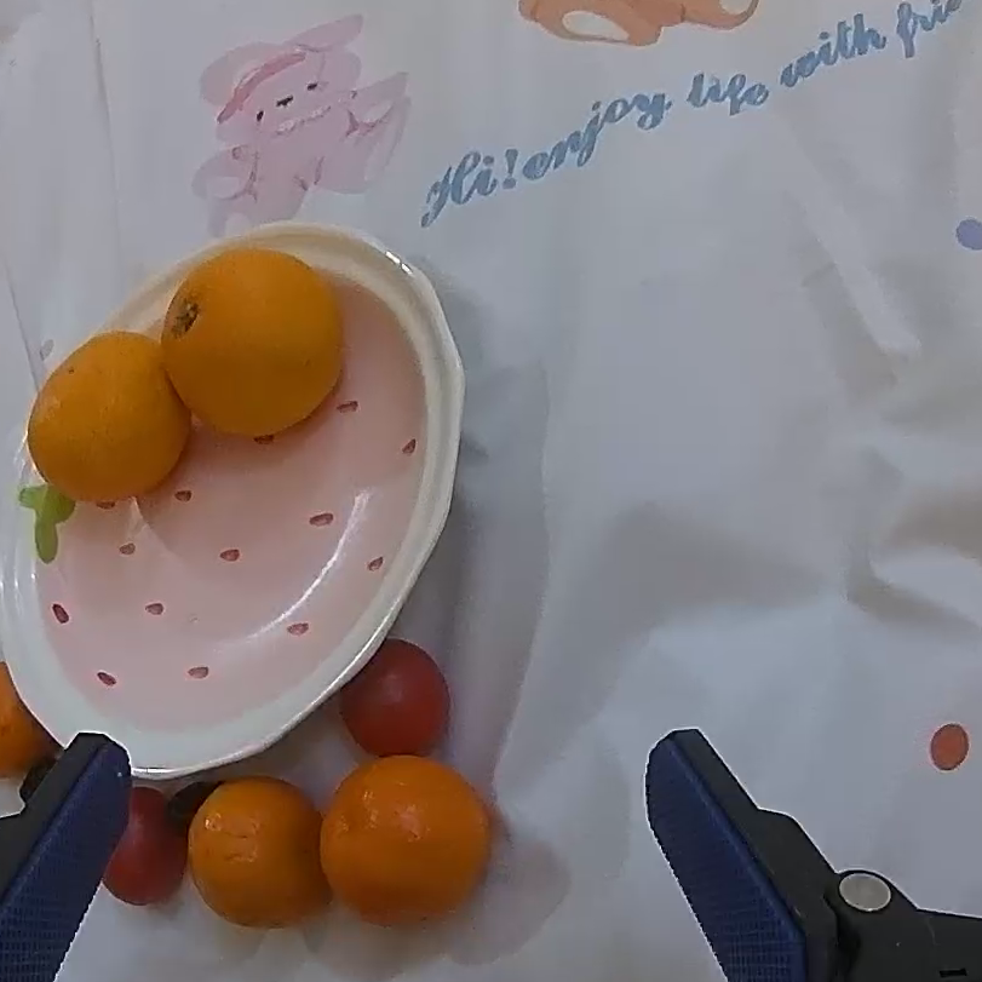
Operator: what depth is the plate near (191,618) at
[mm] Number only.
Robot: 251
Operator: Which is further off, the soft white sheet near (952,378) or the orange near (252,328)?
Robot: orange
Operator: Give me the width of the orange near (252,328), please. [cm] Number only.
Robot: 5.8
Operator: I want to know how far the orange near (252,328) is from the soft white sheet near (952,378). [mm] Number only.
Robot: 199
